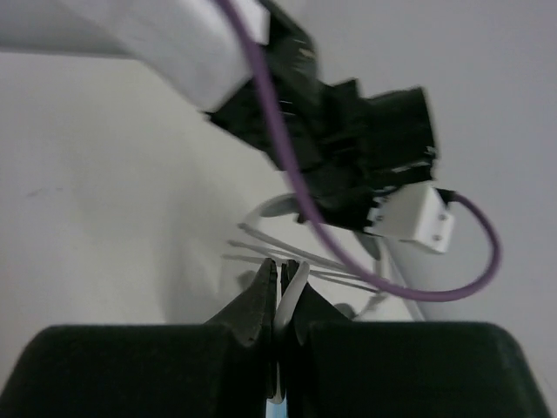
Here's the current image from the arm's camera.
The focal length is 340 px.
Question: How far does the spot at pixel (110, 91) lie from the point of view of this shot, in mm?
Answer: 601

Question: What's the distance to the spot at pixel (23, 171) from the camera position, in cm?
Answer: 47.7

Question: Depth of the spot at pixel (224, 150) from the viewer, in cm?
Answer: 66.9

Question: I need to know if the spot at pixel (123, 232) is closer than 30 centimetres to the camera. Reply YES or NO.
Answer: NO

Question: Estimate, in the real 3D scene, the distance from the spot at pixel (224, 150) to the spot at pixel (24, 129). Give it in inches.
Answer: 12.5

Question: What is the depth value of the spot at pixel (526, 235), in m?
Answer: 0.597

